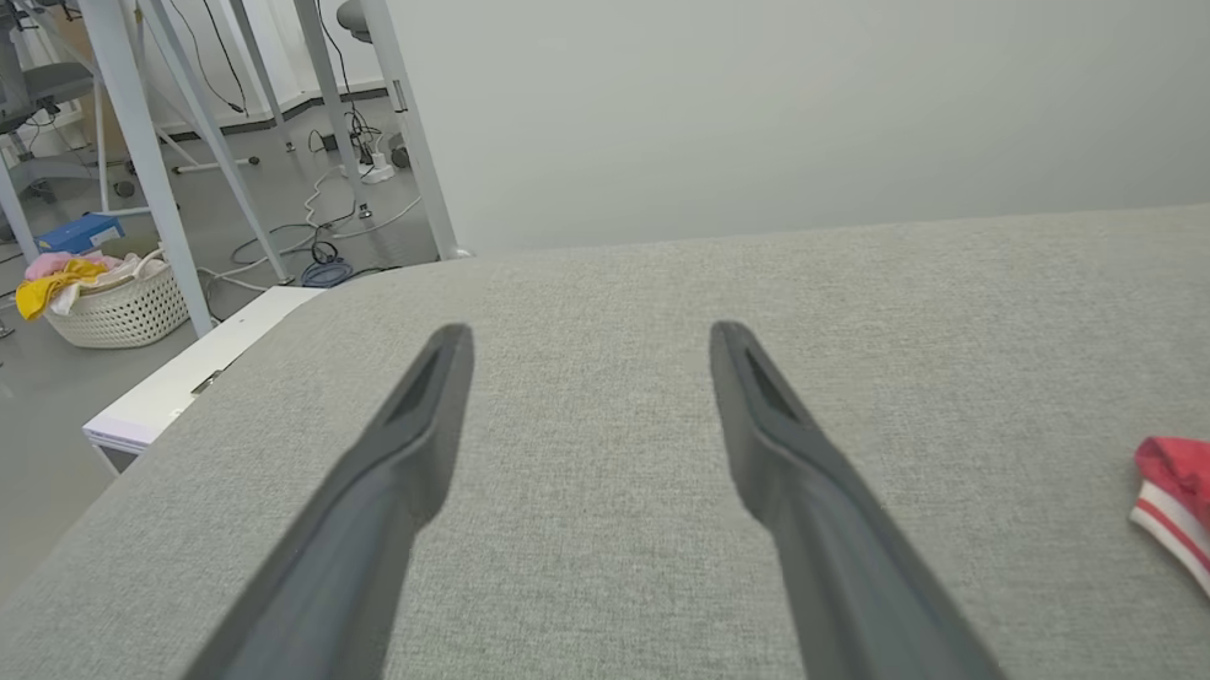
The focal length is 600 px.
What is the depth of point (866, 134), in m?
0.595
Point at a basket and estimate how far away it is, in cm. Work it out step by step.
Pixel: (127, 314)
Opposite edges: (109, 289), (125, 347)
Apparent size = sqrt((125 - 109)^2 + (347 - 289)^2) = 60 px
Actual size: about 12.2 cm
Distance from the camera = focal length * actual size / apparent size = 600 * 12.2 / 60 = 122.0 cm
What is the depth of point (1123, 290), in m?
0.293
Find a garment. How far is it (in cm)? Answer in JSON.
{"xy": [33, 293], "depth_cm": 113.0}
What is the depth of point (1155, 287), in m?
0.290
